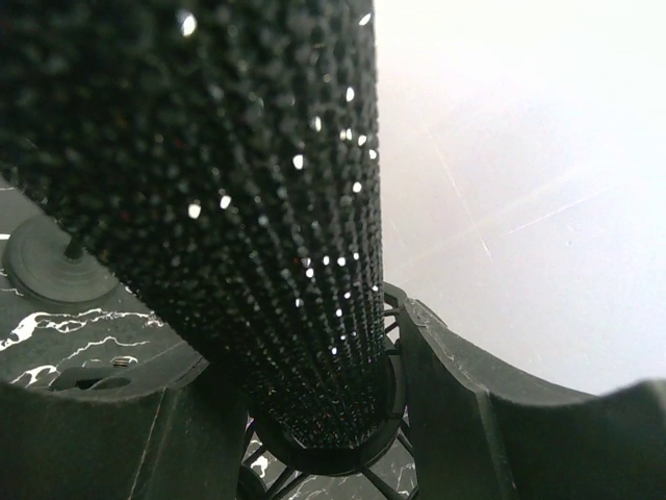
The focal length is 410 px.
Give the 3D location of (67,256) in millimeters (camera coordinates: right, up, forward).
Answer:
(-285, -3, 432)

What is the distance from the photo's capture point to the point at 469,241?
0.646 meters

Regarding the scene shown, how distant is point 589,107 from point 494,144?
128 mm

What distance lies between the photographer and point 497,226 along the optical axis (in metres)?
0.617

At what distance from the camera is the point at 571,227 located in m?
0.550

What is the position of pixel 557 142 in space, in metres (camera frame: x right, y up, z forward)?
(0.308, 0.154, 0.557)

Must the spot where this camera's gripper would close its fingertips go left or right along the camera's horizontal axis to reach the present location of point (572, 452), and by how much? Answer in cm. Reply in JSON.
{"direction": "right", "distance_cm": 2.0}

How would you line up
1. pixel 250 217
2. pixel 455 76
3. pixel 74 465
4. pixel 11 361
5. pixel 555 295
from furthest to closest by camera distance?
pixel 455 76
pixel 555 295
pixel 11 361
pixel 250 217
pixel 74 465

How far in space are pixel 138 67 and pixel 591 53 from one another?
2.130 ft

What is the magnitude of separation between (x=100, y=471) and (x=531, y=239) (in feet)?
2.079

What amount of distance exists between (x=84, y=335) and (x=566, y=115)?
2.141ft

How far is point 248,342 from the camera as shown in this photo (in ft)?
0.240

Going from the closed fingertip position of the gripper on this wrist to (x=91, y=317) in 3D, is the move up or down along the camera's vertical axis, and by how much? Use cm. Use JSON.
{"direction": "down", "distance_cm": 4.9}

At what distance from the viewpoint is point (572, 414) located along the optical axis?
0.033 meters

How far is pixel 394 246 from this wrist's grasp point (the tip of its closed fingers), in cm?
60.3

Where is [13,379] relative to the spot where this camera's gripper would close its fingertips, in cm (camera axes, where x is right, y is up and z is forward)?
(-29.6, -9.6, 22.5)

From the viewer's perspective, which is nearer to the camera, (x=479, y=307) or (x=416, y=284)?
(x=479, y=307)

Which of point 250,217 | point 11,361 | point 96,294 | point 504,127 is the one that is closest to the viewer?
point 250,217

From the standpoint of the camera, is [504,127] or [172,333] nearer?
[172,333]

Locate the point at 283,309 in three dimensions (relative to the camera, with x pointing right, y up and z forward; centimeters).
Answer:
(-0.8, -0.9, 6.8)

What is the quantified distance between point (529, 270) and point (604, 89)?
0.254 m

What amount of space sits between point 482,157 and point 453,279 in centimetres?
19.7

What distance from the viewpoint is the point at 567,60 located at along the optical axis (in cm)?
54.3

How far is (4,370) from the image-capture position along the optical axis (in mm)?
373

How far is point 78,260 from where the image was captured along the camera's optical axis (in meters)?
0.438

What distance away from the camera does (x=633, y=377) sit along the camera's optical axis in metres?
0.508

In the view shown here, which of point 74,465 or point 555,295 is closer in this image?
point 74,465
